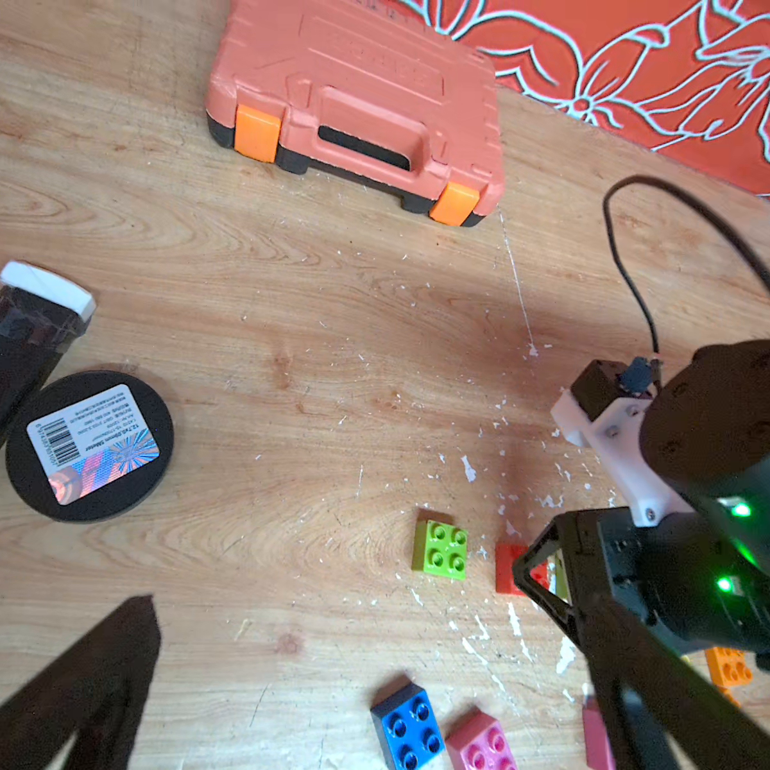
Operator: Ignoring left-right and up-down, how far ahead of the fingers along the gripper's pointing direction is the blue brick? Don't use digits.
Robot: seventy-four millimetres
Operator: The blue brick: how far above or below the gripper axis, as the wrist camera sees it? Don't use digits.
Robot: down by one hundred ninety millimetres
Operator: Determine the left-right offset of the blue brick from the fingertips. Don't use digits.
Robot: right by twenty-two millimetres
